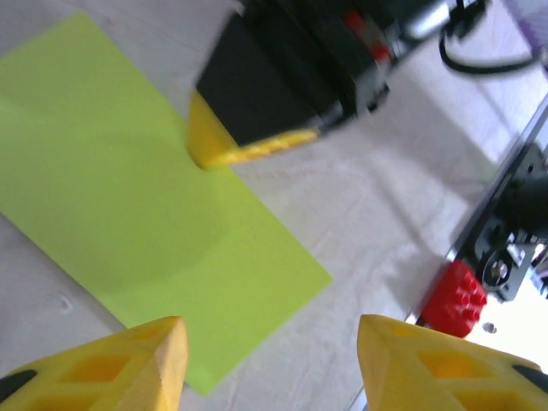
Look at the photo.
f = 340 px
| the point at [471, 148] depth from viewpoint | 34.1 centimetres |
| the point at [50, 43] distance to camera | 18.0 centimetres |
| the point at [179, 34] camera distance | 21.7 centimetres |
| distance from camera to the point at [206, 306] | 19.1 centimetres |
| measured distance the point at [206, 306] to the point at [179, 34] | 17.2 centimetres |
